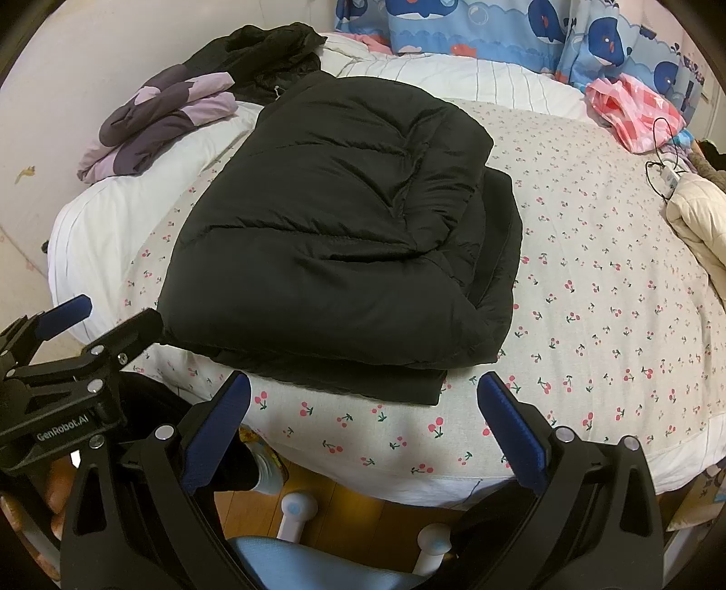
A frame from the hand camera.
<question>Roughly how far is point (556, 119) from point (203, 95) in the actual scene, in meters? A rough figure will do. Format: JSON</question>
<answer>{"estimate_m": 0.83}</answer>
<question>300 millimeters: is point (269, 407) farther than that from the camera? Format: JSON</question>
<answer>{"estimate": false}</answer>
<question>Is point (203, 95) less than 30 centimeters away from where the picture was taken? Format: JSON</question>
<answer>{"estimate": false}</answer>
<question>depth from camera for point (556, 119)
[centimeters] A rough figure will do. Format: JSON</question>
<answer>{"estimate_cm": 48}</answer>
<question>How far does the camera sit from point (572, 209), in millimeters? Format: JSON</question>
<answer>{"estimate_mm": 313}</answer>
